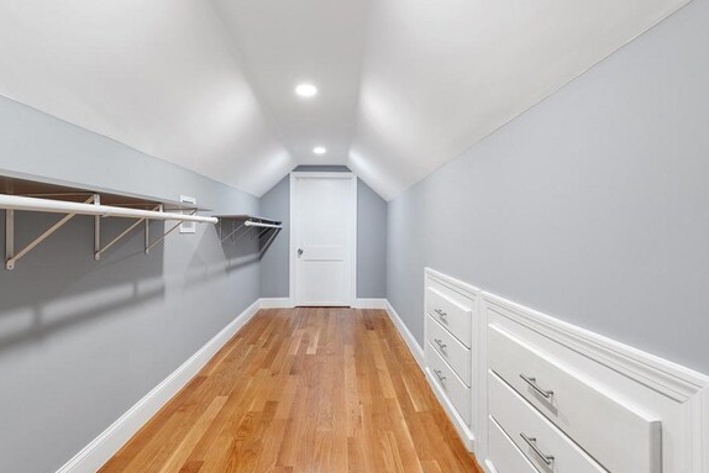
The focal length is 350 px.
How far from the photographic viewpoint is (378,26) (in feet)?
5.82

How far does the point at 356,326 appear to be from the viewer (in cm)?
438

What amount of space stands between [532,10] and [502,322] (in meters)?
1.15

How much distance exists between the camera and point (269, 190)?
17.7 feet

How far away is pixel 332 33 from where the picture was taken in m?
1.96

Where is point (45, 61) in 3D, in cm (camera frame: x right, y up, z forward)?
(-108, 61, 120)

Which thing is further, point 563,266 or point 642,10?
point 563,266

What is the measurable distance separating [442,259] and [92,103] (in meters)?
2.13

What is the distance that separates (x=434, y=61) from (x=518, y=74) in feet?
1.37

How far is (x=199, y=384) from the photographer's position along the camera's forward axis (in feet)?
8.57

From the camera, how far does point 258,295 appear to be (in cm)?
523

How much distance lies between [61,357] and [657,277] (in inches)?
81.1

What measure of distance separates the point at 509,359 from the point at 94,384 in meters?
1.88

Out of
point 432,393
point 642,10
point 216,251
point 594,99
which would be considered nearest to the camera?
point 642,10

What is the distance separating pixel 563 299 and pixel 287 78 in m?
2.17

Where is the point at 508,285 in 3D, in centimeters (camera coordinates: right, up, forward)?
(65, -21, 153)

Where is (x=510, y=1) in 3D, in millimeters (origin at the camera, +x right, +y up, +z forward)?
(457, 689, 1063)

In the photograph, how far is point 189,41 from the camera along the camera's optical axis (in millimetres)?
1687

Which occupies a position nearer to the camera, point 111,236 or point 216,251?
point 111,236

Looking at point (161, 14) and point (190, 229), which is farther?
point (190, 229)

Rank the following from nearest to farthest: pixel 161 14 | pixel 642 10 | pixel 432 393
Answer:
pixel 642 10 → pixel 161 14 → pixel 432 393

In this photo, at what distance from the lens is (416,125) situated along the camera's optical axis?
7.52 feet

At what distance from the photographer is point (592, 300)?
3.38ft
